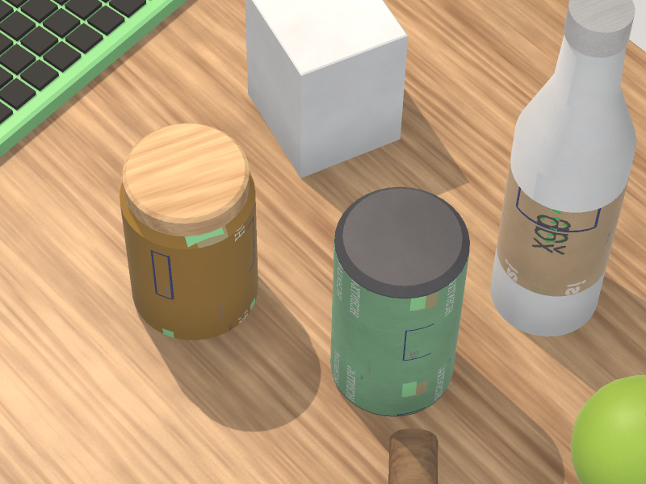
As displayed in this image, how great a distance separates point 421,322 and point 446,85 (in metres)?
0.251

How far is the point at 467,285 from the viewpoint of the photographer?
100.8 cm

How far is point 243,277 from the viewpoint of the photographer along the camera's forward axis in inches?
37.55

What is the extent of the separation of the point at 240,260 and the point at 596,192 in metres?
0.188

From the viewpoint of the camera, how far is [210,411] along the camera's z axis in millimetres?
959

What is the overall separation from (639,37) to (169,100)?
1.215 metres

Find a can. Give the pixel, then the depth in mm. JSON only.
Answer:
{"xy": [397, 299], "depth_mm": 863}

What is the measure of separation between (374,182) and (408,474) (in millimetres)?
205

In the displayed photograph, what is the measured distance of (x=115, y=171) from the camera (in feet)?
3.448

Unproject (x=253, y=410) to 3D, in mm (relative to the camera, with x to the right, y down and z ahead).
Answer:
(-37, 90, 960)

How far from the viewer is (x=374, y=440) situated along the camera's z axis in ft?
3.120

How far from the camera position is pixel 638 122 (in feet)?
3.534

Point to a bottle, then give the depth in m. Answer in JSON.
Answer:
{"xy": [567, 178], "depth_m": 0.875}

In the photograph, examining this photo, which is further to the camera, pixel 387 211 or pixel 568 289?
pixel 568 289

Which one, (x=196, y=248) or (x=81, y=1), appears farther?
(x=81, y=1)

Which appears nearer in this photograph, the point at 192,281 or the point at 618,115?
the point at 618,115

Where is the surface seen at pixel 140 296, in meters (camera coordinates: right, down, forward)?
(-0.097, 0.029, 0.966)

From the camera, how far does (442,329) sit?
898mm

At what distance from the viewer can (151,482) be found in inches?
36.80
